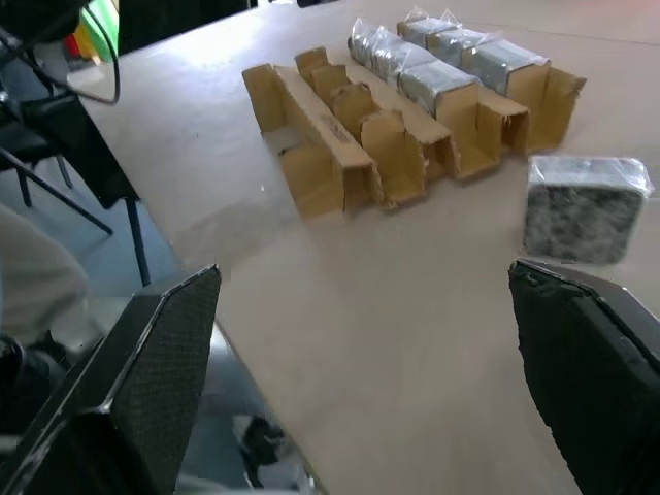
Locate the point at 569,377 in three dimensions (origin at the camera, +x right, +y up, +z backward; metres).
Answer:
(0.044, -0.024, -0.073)

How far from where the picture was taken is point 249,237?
0.232 meters

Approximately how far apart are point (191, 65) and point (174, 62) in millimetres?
49

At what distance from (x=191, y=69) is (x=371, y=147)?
38.4 cm

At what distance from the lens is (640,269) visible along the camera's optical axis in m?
0.163

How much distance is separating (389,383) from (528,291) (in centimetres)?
7.5

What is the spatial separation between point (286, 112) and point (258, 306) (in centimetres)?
19.3

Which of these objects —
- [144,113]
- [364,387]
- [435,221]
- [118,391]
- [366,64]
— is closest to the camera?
[118,391]

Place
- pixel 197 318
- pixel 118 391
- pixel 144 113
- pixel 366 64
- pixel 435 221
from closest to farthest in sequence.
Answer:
pixel 118 391 < pixel 197 318 < pixel 435 221 < pixel 366 64 < pixel 144 113

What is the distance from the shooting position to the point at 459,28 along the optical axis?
29.7 centimetres

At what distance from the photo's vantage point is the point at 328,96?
28.2cm

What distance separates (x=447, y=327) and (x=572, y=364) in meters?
0.091

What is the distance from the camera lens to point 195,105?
406 millimetres

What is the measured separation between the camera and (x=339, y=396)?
14.9 cm

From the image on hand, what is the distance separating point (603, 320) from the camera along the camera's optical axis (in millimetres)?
67

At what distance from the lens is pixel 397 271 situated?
19.0 centimetres

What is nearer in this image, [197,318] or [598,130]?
[197,318]

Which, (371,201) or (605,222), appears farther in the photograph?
(371,201)

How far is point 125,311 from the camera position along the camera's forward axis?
7.1cm

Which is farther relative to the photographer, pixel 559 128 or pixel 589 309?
pixel 559 128

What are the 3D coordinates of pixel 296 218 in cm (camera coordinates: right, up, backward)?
(-1.6, 1.6, -23.8)

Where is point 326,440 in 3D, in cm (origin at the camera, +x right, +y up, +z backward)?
(0.1, -6.6, -13.8)

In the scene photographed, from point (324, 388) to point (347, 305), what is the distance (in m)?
0.040
